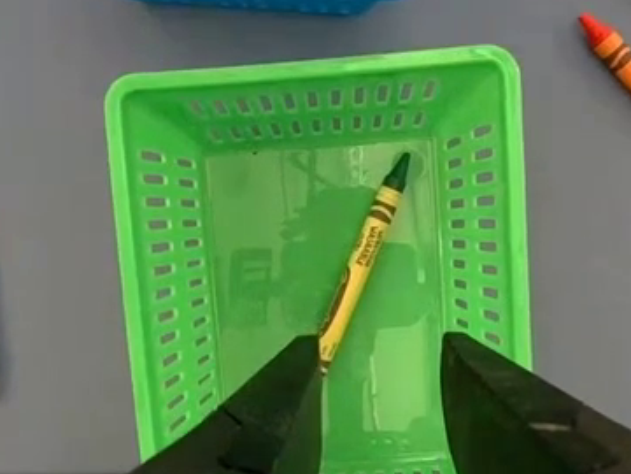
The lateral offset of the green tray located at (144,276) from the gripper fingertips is 63mm left.
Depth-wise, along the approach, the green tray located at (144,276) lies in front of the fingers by 56mm.
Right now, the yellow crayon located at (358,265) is 99mm from the gripper tips.
